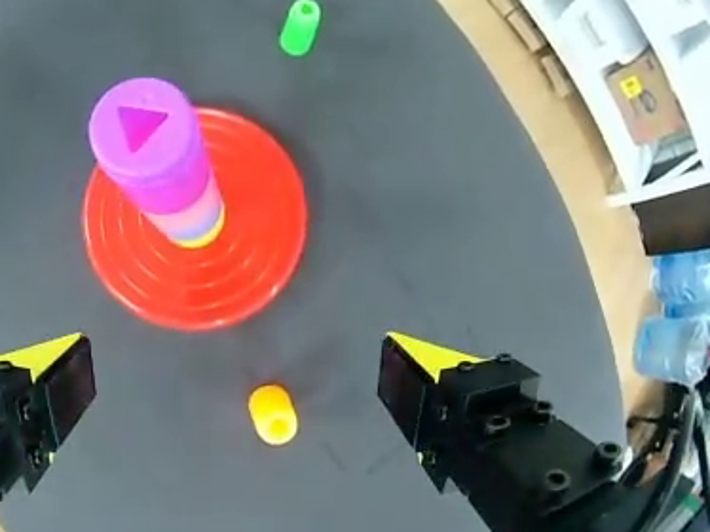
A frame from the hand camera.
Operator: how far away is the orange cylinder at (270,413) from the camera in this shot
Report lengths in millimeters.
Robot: 257
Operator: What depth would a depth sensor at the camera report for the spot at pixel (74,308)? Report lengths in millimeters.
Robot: 256
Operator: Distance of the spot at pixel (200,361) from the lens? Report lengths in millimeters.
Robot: 288
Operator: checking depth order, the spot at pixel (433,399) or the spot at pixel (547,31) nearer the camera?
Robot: spot at pixel (433,399)
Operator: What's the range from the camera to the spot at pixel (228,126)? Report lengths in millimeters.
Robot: 276
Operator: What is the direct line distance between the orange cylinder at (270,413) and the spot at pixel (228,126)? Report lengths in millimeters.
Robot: 210
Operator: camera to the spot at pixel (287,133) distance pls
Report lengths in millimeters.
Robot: 311
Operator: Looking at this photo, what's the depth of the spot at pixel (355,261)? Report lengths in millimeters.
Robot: 328
